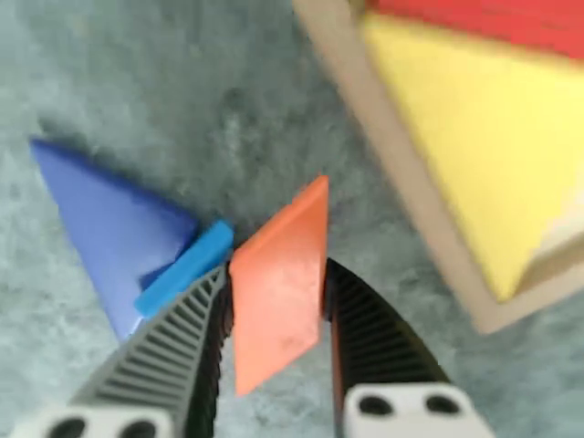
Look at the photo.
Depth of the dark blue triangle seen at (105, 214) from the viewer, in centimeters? Somewhere near 11.6 centimeters.
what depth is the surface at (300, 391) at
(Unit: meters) Close to 0.161 meters.
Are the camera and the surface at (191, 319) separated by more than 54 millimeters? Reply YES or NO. YES
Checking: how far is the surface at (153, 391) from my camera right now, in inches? 3.1 inches.
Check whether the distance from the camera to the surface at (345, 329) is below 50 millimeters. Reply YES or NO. NO
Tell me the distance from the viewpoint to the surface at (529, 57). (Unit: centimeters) The camera is 10.2 centimeters from the surface at (529, 57).
